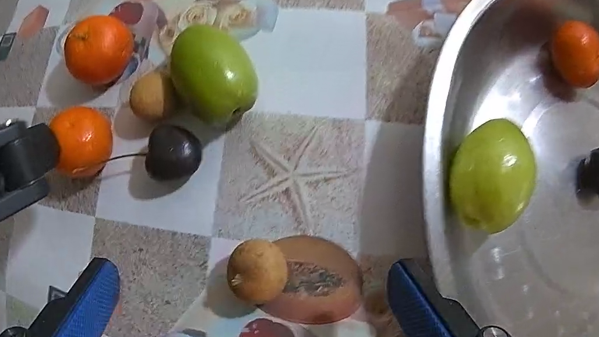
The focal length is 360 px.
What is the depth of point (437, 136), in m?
0.121
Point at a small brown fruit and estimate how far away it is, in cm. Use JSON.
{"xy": [257, 269], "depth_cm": 13.2}
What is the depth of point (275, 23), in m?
0.177
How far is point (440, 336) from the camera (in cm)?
7.2
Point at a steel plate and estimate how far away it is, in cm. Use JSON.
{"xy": [474, 38], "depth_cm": 13.0}
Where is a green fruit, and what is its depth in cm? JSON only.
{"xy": [493, 167], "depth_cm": 11.3}
